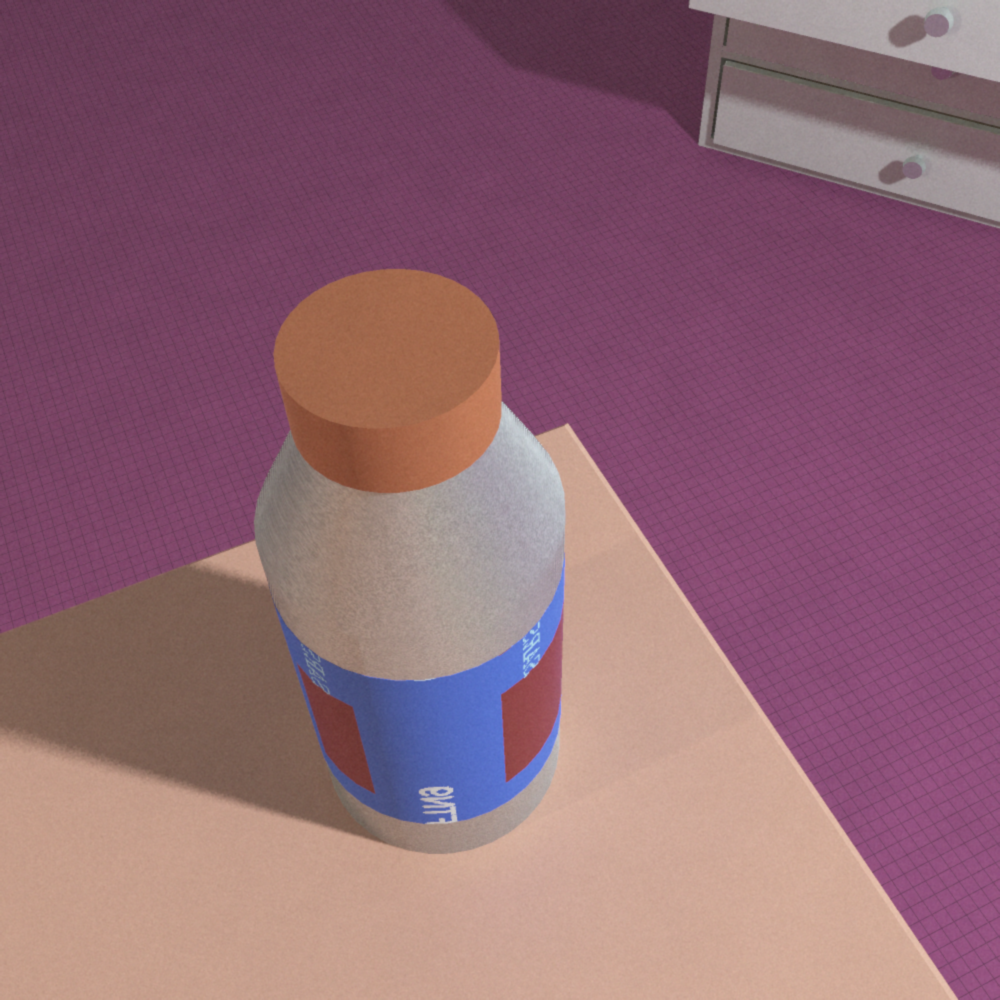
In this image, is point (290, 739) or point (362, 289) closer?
point (362, 289)

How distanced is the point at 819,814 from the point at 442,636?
0.350 feet

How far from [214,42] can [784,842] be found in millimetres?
1832

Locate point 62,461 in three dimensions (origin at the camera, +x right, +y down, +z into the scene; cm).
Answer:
(-48.1, -4.2, 130.2)

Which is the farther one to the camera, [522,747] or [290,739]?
[290,739]

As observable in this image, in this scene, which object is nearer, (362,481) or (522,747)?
(362,481)

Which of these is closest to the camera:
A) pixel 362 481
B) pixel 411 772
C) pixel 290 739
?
pixel 362 481

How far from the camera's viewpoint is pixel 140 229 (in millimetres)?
1545

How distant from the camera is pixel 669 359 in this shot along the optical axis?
1.37 meters

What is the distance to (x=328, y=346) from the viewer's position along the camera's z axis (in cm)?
15.7

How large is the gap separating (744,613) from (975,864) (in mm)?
300

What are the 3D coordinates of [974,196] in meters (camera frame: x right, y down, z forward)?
(0.590, -0.377, 1.471)

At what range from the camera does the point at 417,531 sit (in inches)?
6.41

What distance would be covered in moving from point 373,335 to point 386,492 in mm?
21

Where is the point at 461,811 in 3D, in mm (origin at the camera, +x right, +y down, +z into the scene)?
(-7, 57, 218)

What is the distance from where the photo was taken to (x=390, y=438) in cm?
15.0

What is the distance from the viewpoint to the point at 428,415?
5.87 inches

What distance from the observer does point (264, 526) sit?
178mm

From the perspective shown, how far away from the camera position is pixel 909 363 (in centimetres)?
135.8

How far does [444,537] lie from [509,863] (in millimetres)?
95

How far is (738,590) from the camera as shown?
3.849 feet

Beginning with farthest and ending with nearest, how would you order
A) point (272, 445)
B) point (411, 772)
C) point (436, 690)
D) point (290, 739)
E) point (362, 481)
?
point (272, 445), point (290, 739), point (411, 772), point (436, 690), point (362, 481)
